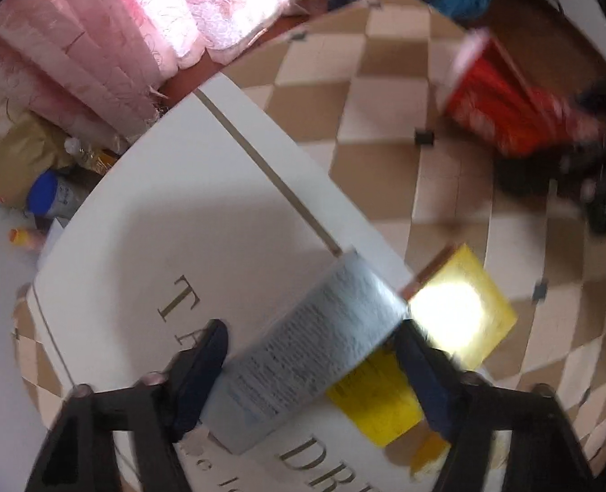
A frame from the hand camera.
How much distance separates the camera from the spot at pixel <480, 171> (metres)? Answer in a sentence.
The range from the camera to the spot at pixel <480, 171> is 0.137 metres.
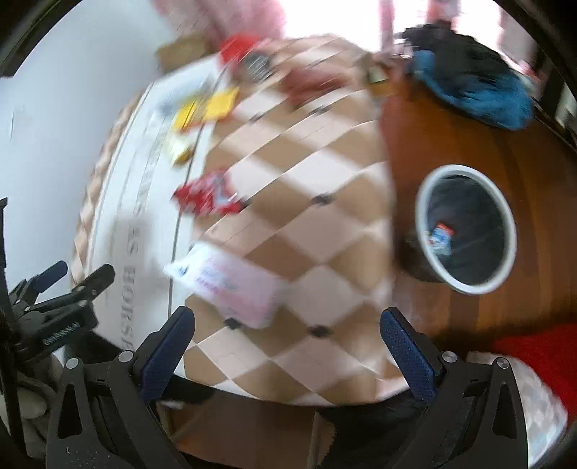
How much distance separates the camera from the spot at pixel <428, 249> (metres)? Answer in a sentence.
The range from the camera to the spot at pixel <428, 249> is 0.319 metres.
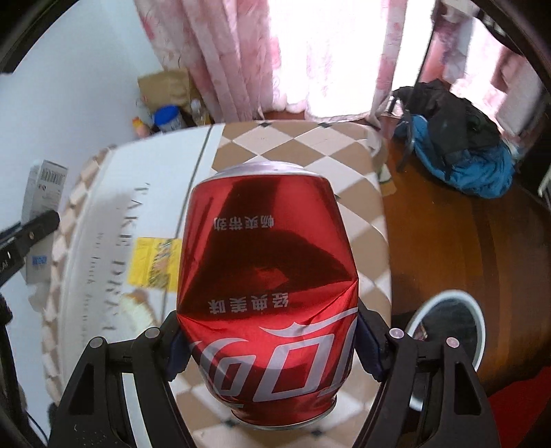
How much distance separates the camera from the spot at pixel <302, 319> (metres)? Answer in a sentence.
The range from the camera to the spot at pixel <302, 319> is 0.076 metres.
